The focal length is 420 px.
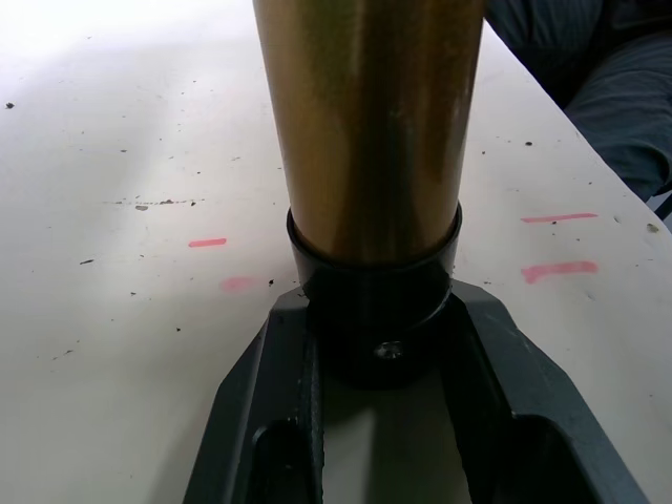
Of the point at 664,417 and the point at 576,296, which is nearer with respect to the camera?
the point at 664,417

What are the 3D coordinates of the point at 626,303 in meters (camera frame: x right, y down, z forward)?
(0.072, 0.013, 0.101)

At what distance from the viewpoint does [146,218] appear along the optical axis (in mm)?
130

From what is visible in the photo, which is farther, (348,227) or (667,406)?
(667,406)

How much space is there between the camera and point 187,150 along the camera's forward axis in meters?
0.153

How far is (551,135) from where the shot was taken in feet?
0.504

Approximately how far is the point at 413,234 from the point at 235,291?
2.43 inches

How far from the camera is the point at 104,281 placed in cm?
11.2

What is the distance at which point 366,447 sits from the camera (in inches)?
3.19

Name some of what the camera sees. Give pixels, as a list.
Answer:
- hand pump (370, 135)

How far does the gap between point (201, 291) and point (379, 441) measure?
5.9 centimetres

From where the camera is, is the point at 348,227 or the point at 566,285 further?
the point at 566,285

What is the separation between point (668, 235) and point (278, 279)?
0.364 feet

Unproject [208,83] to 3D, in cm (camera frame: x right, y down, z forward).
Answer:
(-5.8, -7.7, 18.8)

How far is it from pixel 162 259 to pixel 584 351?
0.362 ft

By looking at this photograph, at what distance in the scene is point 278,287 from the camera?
108 mm

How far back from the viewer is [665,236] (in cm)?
11.6

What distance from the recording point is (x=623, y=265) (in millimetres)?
109
